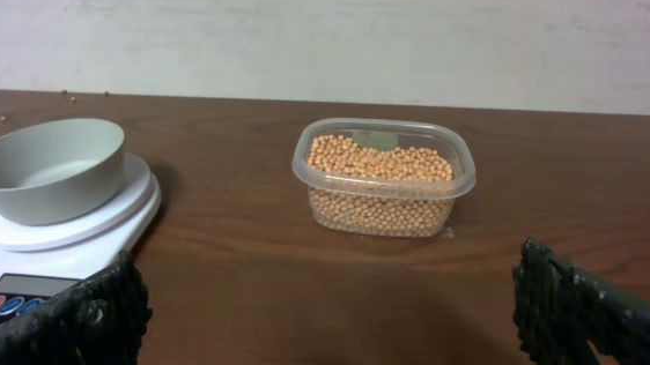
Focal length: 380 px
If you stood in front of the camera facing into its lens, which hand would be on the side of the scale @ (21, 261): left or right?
Right
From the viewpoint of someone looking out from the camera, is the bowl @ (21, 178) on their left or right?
Left
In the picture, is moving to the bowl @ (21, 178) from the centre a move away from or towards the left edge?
Towards
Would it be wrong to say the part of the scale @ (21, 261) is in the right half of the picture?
Yes
